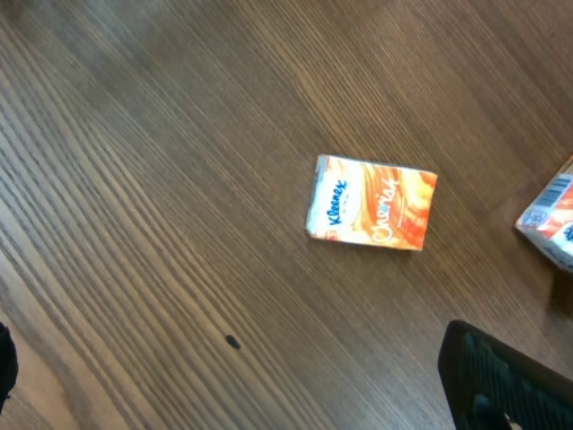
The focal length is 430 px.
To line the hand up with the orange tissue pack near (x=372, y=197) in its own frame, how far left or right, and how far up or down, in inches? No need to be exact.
The gripper should go 4 inches right and 2 inches down.

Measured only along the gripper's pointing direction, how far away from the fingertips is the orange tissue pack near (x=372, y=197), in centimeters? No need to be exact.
About 17 centimeters along the axis.

